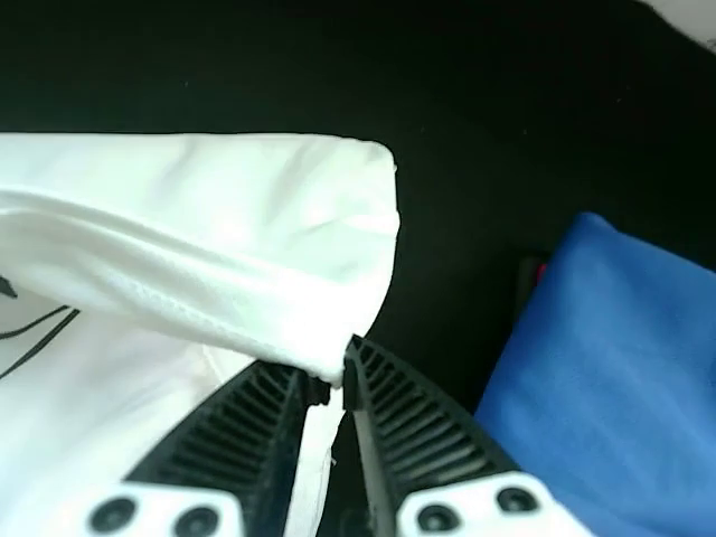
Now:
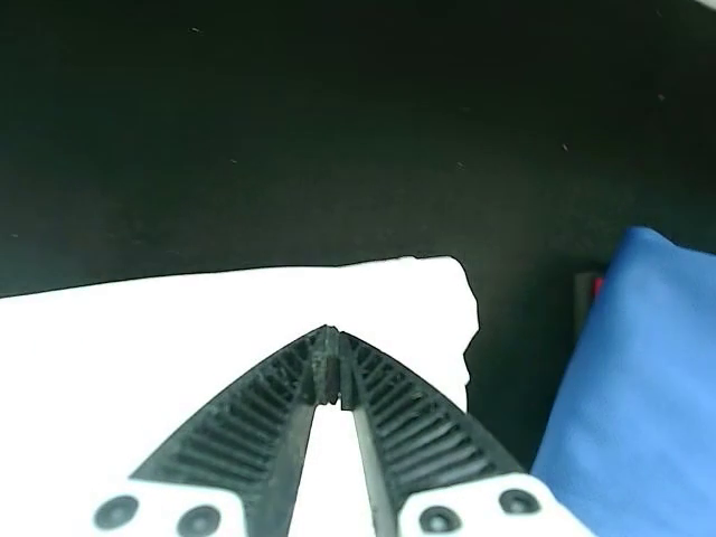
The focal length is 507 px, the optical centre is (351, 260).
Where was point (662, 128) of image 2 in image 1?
[618, 131]
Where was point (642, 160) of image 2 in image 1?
[595, 159]
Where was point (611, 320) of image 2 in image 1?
[555, 301]
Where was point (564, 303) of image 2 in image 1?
[504, 289]
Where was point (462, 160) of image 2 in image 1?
[423, 129]
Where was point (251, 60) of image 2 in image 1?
out of view
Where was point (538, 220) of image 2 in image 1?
[490, 203]
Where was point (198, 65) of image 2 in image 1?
out of view
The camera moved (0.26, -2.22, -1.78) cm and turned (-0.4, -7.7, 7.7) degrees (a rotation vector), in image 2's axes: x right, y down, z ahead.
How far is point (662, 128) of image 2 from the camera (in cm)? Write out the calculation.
Same point in image 1: (618, 131)
Lens distortion: small
Without the rotation = (618, 131) rotated by (0.4, 7.7, -7.7) degrees = (690, 74)
Shift in y = 74 - 128 = -54 px
Pixels from centre = 74 - 260 = -186 px
Depth = (focal length × move down - pixels from centre × move ahead) / shift = (507 × (-2.22) - (-186) × (-1.78)) / (-54) = (-1125.54 - 331.08) / (-54) = -1456.62 / (-54) = 27.0 cm
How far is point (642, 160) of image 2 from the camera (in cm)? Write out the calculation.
Same point in image 1: (595, 159)
Lens distortion: small
Without the rotation = (595, 159) rotated by (0.4, 7.7, -7.7) degrees = (668, 108)
Shift in y = 108 - 160 = -52 px
Pixels from centre = 108 - 260 = -152 px
Depth = (focal length × move down - pixels from centre × move ahead) / shift = (507 × (-2.22) - (-152) × (-1.78)) / (-52) = (-1125.54 - 270.56) / (-52) = -1396.1 / (-52) = 26.8 cm
